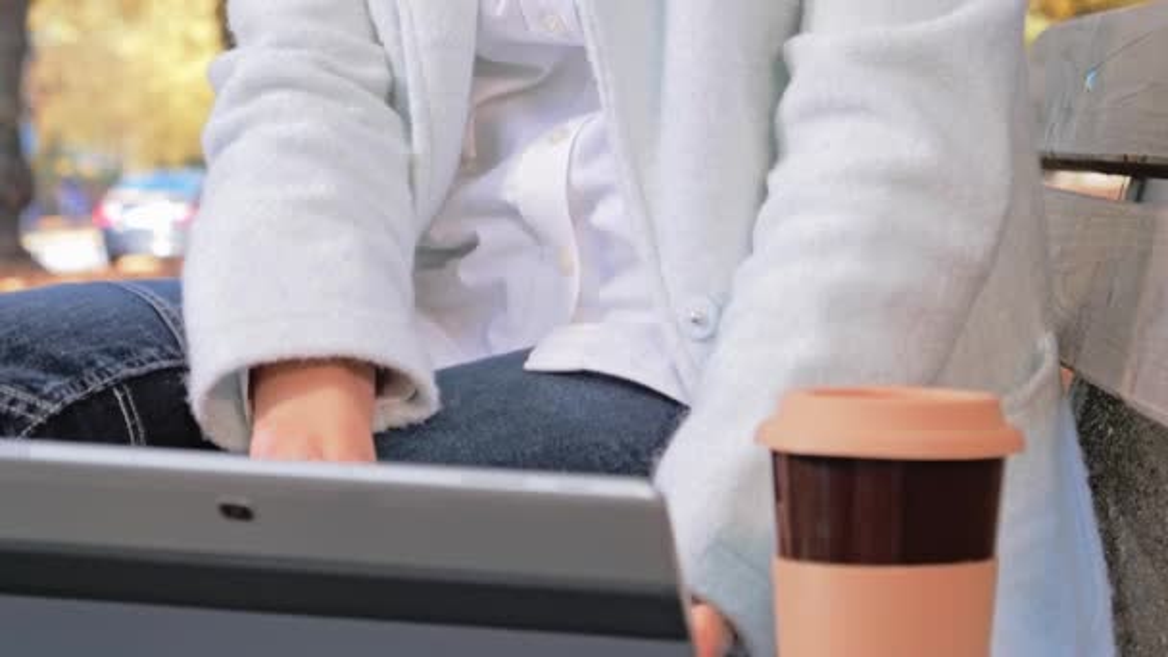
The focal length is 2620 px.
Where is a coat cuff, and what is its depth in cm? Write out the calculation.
Location: (308, 344)
Edges: (191, 375), (427, 360)
Size in pixels = √((427 - 191)² + (375 - 360)²) = 236 px
Physical size ≈ 12.6 cm
Depth = focal length · physical size / size in pixels = 2620 · 12.6 / 236 = 139.9 cm
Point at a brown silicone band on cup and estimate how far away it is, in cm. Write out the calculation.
Location: (886, 510)
Edges: (777, 508), (996, 511)
Size in pixels = √((996 - 777)² + (511 - 508)²) = 219 px
Physical size ≈ 8.6 cm
Depth = focal length · physical size / size in pixels = 2620 · 8.6 / 219 = 102.9 cm
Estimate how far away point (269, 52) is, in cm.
157.1
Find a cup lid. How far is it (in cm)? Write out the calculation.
Location: (892, 425)
Edges: (763, 423), (1021, 433)
Size in pixels = √((1021 - 763)² + (433 - 423)²) = 258 px
Physical size ≈ 10.0 cm
Depth = focal length · physical size / size in pixels = 2620 · 10.0 / 258 = 101.6 cm
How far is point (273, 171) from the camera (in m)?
1.487
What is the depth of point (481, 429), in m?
1.465
